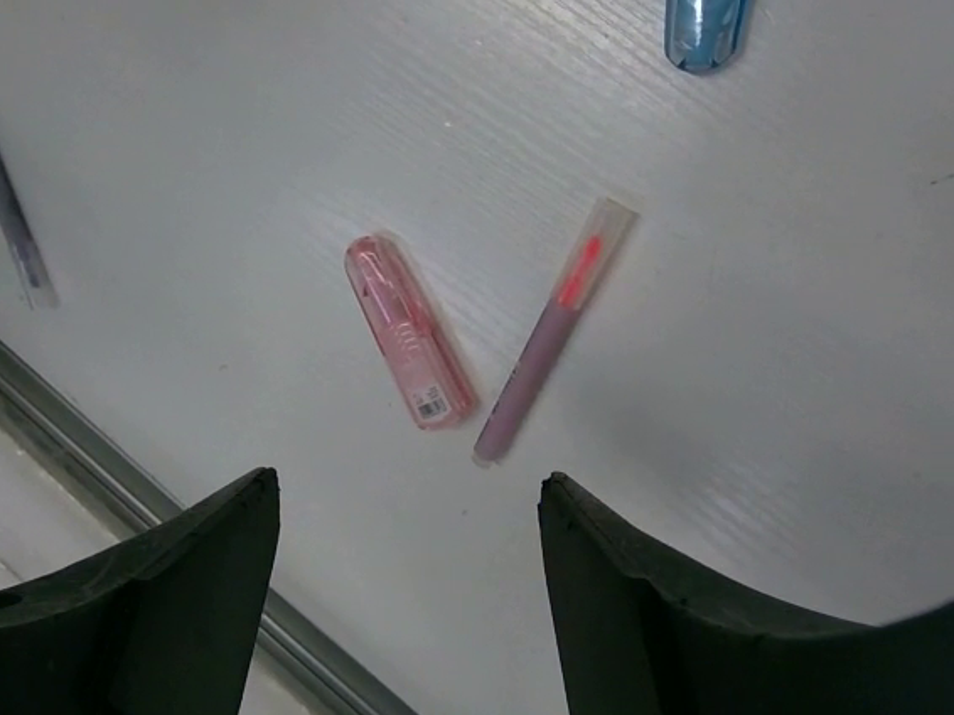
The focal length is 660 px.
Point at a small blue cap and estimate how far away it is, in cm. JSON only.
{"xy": [705, 29], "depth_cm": 19.0}
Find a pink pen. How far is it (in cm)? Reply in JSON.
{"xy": [610, 220], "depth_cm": 22.6}
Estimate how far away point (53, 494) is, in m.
0.455
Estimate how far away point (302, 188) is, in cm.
28.3
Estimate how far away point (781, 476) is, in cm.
23.5
